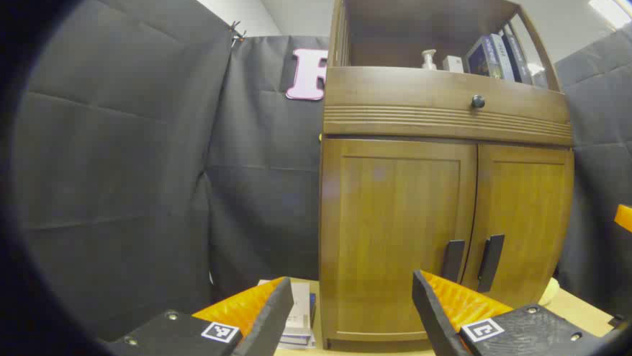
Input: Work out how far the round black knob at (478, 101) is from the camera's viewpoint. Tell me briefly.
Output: Depth: 12.9 in.
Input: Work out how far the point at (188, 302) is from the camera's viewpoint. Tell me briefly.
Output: Depth: 29.6 in.
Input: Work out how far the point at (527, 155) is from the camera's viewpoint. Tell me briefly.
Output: Depth: 12.7 in.
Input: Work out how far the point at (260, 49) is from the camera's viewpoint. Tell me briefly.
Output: Depth: 41.7 in.
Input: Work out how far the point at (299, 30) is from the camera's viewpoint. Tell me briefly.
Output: Depth: 86.1 in.
